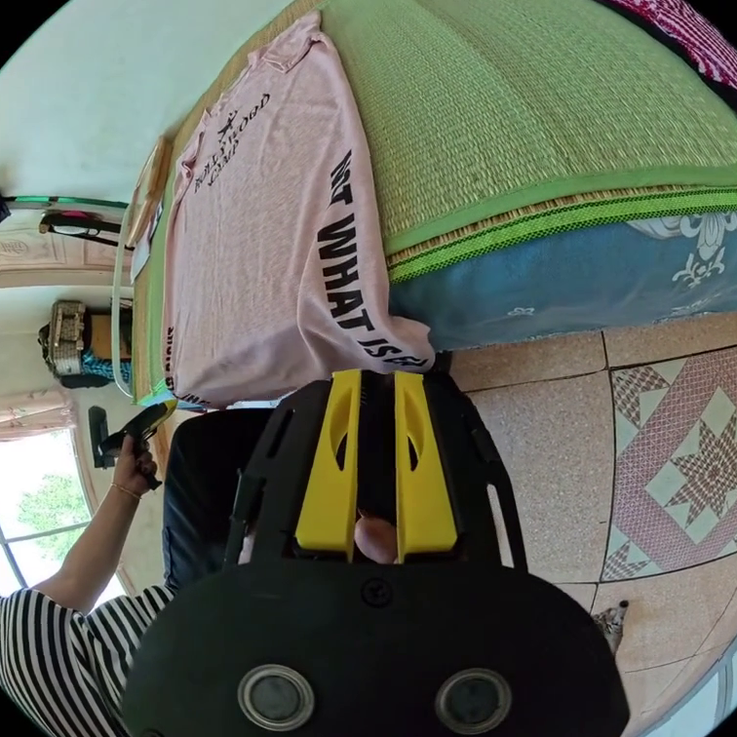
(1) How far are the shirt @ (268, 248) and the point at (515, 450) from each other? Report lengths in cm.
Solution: 73.7 cm
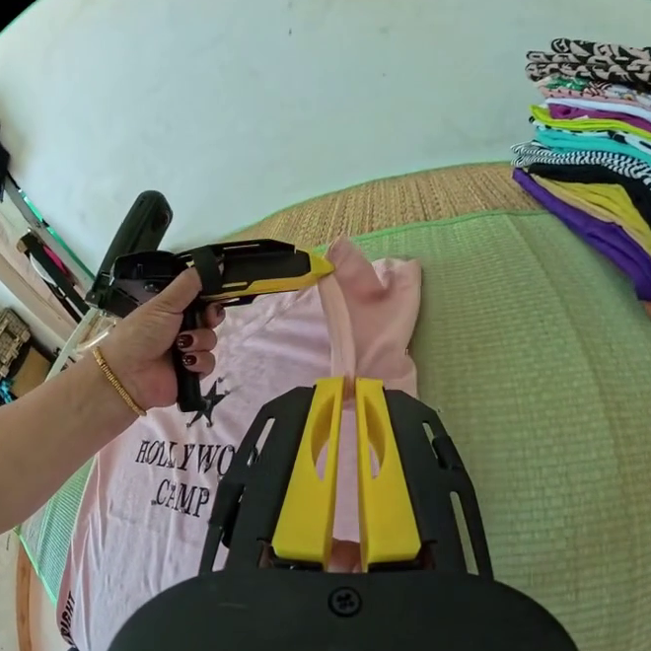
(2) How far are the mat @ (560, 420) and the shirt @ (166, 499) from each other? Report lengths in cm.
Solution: 47.4 cm
